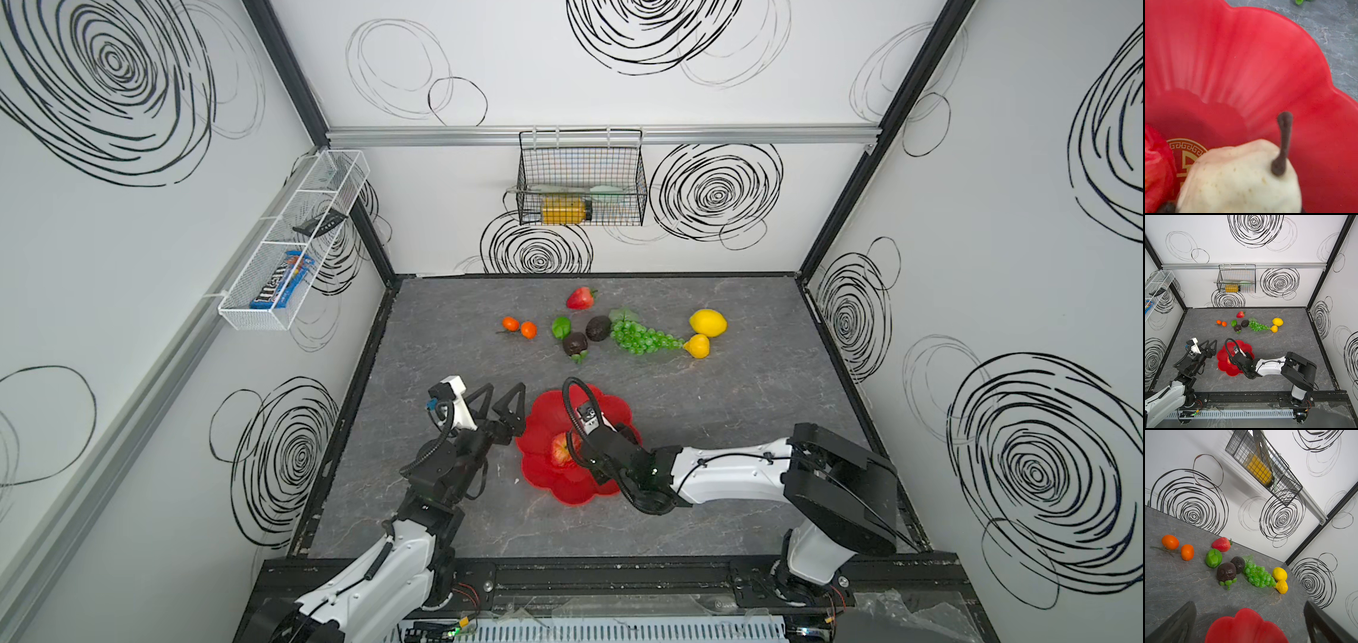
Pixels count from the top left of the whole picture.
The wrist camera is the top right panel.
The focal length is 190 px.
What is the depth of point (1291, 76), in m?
0.14
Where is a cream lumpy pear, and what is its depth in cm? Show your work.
Position in the image: (1242, 183)
Edge pixels: (1180, 192), (1300, 192)
Size in the image = 1300 − 1180 = 120 px
Actual size ≈ 5.0 cm
Distance = focal length × actual size / size in the image = 190 × 5.0 / 120 = 7.9 cm
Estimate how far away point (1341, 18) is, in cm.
22.3
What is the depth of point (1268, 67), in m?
0.15
